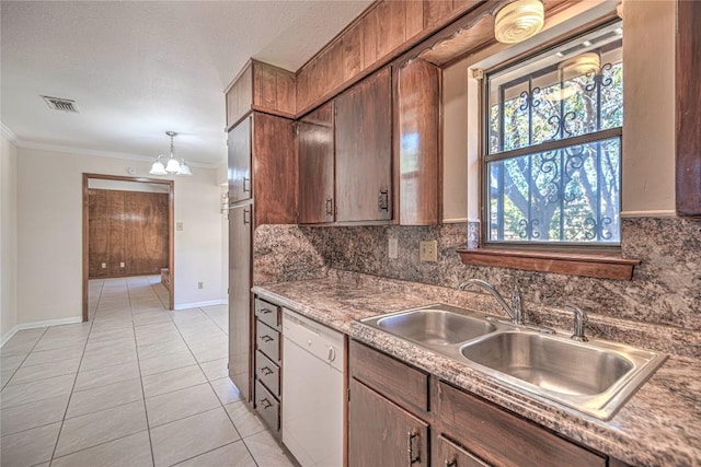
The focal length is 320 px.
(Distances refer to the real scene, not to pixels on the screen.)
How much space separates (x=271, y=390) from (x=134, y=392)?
4.64ft

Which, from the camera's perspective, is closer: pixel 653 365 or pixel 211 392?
pixel 653 365

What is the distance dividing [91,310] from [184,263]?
63.9 inches

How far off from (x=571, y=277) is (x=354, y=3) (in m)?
1.63

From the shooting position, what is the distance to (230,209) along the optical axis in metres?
2.61

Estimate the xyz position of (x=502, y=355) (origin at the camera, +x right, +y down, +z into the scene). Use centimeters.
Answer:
(58, 47, 123)

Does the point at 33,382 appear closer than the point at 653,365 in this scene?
No

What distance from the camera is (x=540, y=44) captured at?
4.68ft

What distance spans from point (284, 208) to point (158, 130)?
7.84ft

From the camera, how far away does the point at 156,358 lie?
3.28 meters

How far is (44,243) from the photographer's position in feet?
14.0

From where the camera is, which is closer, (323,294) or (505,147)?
(505,147)

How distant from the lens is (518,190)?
1570 millimetres

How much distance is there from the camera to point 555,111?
1435 millimetres

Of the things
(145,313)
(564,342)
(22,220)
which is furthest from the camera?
(145,313)

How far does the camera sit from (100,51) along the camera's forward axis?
206 centimetres

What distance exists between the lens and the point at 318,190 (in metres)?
2.14

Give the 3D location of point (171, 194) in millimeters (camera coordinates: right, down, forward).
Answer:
(-2826, -622, 5082)

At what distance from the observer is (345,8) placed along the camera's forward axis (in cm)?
167

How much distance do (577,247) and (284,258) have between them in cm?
176

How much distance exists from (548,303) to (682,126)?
2.54ft

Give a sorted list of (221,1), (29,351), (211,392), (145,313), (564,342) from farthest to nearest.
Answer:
1. (145,313)
2. (29,351)
3. (211,392)
4. (221,1)
5. (564,342)

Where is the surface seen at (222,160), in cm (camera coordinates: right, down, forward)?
(-203, -117, 512)
